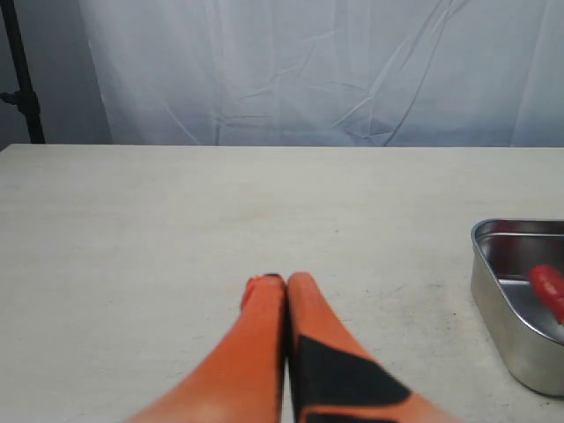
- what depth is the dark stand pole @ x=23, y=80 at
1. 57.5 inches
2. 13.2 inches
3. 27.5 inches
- 3
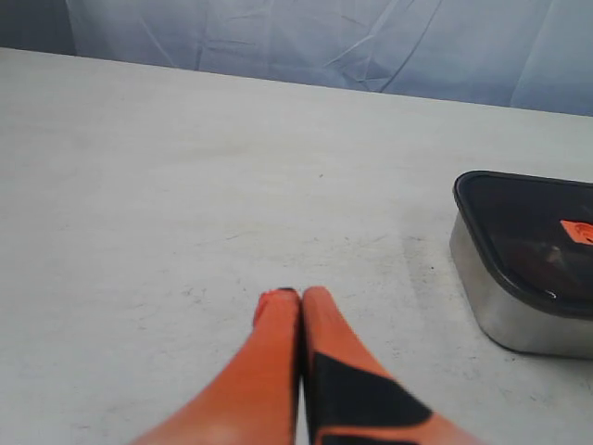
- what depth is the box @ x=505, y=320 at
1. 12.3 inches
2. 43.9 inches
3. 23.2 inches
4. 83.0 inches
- 1
